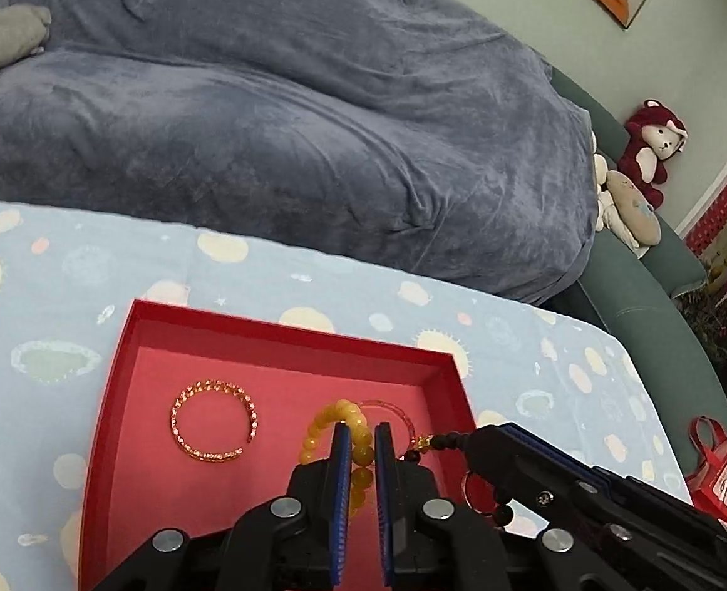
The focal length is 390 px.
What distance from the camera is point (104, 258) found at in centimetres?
28.2

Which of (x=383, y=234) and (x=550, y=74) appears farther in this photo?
(x=550, y=74)

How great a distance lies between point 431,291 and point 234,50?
0.907 m

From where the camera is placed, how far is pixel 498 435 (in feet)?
0.404

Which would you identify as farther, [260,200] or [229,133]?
[260,200]

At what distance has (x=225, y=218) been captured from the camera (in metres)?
0.751

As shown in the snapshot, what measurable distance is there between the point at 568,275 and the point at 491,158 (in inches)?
17.30

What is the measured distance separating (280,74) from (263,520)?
1105 mm

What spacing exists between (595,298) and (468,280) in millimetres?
444

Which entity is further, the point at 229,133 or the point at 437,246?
the point at 437,246

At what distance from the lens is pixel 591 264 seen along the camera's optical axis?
112.7 cm

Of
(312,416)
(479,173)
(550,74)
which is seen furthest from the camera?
(550,74)

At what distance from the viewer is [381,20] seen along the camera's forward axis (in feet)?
3.188

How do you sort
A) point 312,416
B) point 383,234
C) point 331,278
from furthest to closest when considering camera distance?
point 383,234 → point 331,278 → point 312,416

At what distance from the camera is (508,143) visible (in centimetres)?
110.4

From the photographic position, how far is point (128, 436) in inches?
7.63

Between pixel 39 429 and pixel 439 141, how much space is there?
3.665 feet

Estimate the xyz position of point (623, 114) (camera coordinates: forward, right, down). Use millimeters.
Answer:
(1623, 1445, -1059)

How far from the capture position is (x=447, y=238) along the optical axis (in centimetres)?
91.7

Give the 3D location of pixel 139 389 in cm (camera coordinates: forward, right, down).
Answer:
(21.8, -14.9, 5.9)

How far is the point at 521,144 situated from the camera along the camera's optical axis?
111.3 centimetres

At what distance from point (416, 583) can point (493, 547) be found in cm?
1.7

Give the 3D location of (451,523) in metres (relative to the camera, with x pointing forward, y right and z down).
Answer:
(0.069, 0.019, 0.047)
